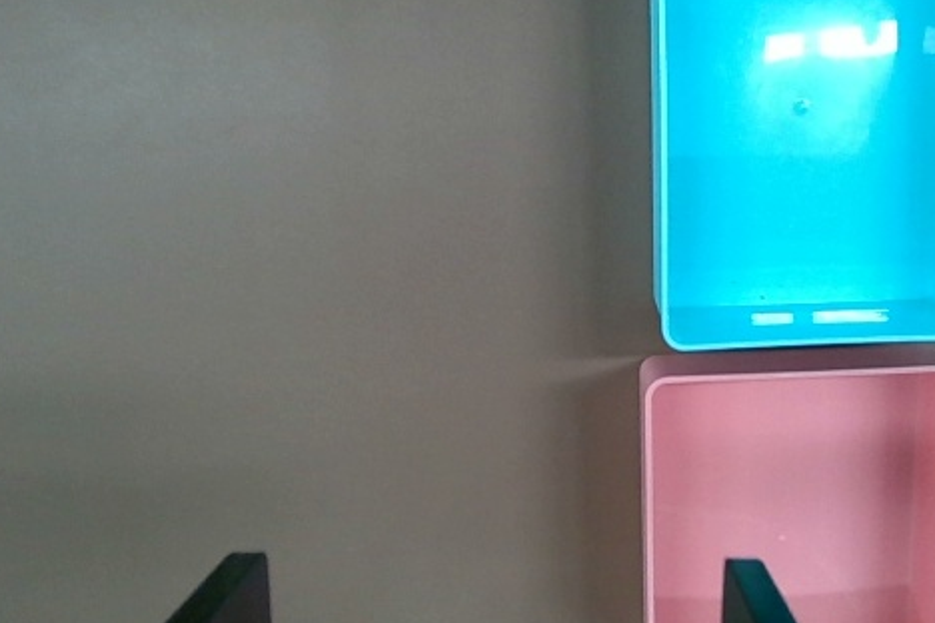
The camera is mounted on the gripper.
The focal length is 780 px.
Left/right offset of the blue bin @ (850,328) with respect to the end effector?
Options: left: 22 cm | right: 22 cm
right: 22 cm
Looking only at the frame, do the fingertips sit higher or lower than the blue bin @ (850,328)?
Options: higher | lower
lower
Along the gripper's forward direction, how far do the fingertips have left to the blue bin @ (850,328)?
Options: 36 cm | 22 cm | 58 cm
36 cm
